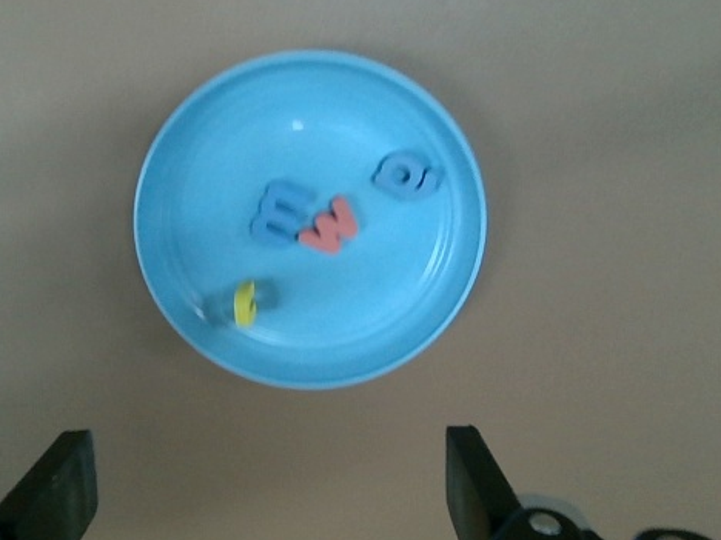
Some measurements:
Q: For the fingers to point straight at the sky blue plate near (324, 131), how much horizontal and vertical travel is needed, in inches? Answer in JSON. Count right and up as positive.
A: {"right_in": 0.8, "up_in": 3.5}
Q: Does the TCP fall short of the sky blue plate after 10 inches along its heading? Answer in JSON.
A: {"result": false}
